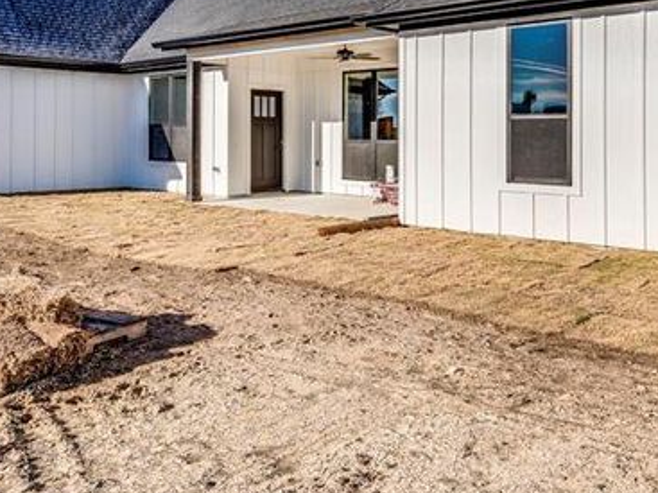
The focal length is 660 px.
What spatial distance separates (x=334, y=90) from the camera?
43.7 feet

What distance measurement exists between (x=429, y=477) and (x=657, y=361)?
6.69 feet

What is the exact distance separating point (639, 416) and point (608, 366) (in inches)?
28.9

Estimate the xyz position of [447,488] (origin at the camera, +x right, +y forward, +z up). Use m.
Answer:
(0.47, 2.68, -0.90)

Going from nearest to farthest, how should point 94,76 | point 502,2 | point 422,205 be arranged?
1. point 502,2
2. point 422,205
3. point 94,76

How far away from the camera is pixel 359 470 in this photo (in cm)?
285

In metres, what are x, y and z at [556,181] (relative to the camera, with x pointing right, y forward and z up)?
(2.77, 7.70, 0.81)

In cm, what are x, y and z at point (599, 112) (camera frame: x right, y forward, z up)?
(314, 718, 156)

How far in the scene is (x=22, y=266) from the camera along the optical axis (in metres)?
7.35

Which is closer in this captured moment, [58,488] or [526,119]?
[58,488]

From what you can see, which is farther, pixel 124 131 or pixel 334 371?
pixel 124 131

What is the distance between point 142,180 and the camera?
1592 centimetres

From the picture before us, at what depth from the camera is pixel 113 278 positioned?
21.8 ft

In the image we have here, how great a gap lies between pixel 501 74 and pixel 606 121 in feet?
4.82

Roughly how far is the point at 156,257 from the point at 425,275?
123 inches

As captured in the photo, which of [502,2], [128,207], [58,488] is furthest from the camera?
[128,207]

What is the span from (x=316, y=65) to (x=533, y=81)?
21.7 feet

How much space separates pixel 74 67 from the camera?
1509 centimetres

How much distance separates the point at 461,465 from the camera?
9.36ft

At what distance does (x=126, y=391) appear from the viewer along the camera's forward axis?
151 inches

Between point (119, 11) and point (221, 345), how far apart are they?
15.0 m

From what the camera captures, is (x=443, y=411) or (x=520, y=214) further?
(x=520, y=214)

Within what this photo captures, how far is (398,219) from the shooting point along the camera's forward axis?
9.50 m
